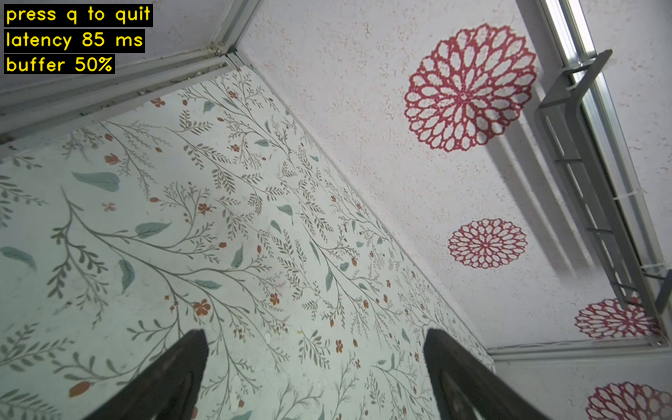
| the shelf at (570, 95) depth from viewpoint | 32 cm. |
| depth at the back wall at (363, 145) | 55 cm. |
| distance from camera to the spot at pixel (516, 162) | 49 cm. |
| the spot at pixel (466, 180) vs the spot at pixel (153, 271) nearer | The spot at pixel (153, 271). |
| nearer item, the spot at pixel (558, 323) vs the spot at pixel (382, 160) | The spot at pixel (382, 160). |
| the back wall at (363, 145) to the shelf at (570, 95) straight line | 33 cm. |
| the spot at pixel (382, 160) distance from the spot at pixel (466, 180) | 19 cm. |
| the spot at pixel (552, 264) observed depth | 59 cm. |
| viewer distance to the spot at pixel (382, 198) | 62 cm. |
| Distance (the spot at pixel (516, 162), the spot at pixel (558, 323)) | 54 cm. |
